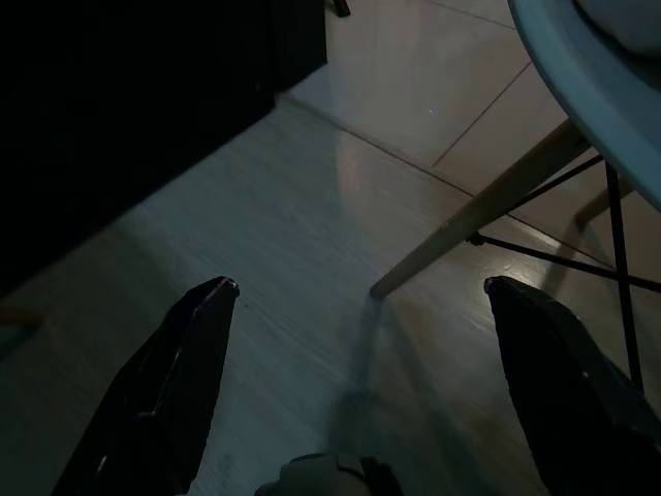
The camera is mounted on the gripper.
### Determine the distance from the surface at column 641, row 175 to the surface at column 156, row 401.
Roughly 167 mm in a straight line.

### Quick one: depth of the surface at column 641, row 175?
Estimated at 147 mm.

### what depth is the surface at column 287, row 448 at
Somewhere near 502 mm.

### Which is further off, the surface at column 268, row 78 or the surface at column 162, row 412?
The surface at column 268, row 78 is deeper.

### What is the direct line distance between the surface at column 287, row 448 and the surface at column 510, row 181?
Just about 392 mm.

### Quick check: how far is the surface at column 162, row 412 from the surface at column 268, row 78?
Looks like 839 mm.

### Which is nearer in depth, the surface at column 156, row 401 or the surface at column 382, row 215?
The surface at column 156, row 401, by the look of it.

